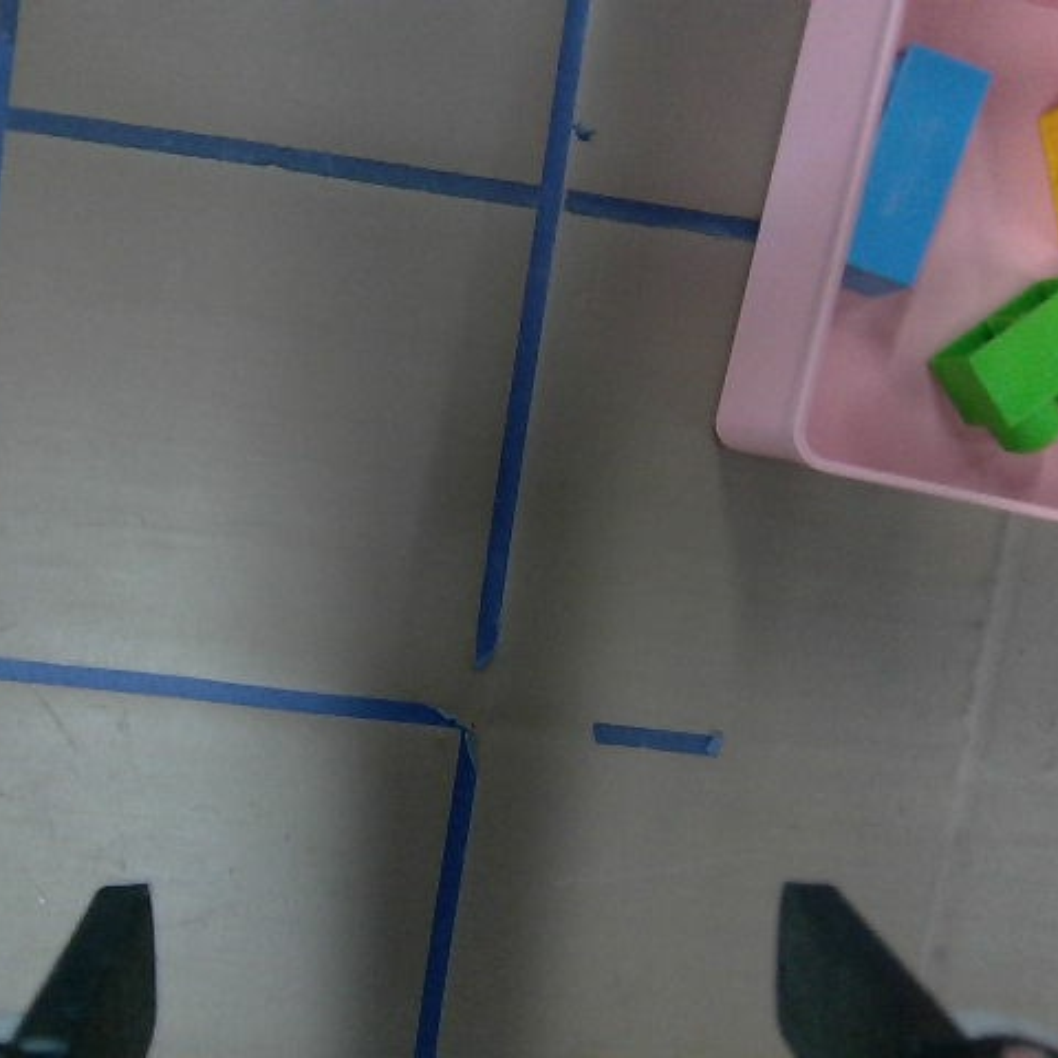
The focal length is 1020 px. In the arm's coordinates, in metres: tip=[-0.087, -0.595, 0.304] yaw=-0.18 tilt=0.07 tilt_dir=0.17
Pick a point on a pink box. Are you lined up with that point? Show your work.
Pink box: pixel (876, 417)
Going straight down, the gripper lands at: (378, 604)
Error right in the image: about 0.229 m
Error up in the image: about 0.081 m
Image right, in the arm's axes = (cos(yaw), sin(yaw)) = (cos(-0.18), sin(-0.18)) = (0.984, -0.179)
Image up, in the arm's axes = (-sin(yaw), cos(yaw)) = (0.179, 0.984)
Move = error right * image right + error up * image up = 0.229 * (0.984, -0.179) + 0.081 * (0.179, 0.984) = (0.240, 0.039) m
Target = tip + move = (-0.087, -0.595) + (0.240, 0.039) = (0.153, -0.556) m
Distance to move = sqrt(0.240^2 + 0.039^2) = 0.243 m
Lined up (within 0.02 m)? 0.243 >= 0.02, so no
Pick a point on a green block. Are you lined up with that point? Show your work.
Green block: pixel (1021, 364)
Going straight down, the gripper lands at: (378, 604)
Error right in the image: about 0.275 m
Error up in the image: about 0.103 m
Image right, in the arm's axes = (cos(yaw), sin(yaw)) = (cos(-0.18), sin(-0.18)) = (0.984, -0.179)
Image up, in the arm's axes = (-sin(yaw), cos(yaw)) = (0.179, 0.984)
Move = error right * image right + error up * image up = 0.275 * (0.984, -0.179) + 0.103 * (0.179, 0.984) = (0.289, 0.052) m
Target = tip + move = (-0.087, -0.595) + (0.289, 0.052) = (0.202, -0.543) m
Distance to move = sqrt(0.289^2 + 0.052^2) = 0.294 m
Lined up (within 0.02 m)? 0.294 >= 0.02, so no
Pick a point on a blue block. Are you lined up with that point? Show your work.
Blue block: pixel (940, 89)
Going straight down, the gripper lands at: (378, 604)
Error right in the image: about 0.233 m
Error up in the image: about 0.215 m
Image right, in the arm's axes = (cos(yaw), sin(yaw)) = (cos(-0.18), sin(-0.18)) = (0.984, -0.179)
Image up, in the arm's axes = (-sin(yaw), cos(yaw)) = (0.179, 0.984)
Move = error right * image right + error up * image up = 0.233 * (0.984, -0.179) + 0.215 * (0.179, 0.984) = (0.268, 0.170) m
Target = tip + move = (-0.087, -0.595) + (0.268, 0.170) = (0.181, -0.425) m
Distance to move = sqrt(0.268^2 + 0.170^2) = 0.317 m
Lined up (within 0.02 m)? 0.317 >= 0.02, so no
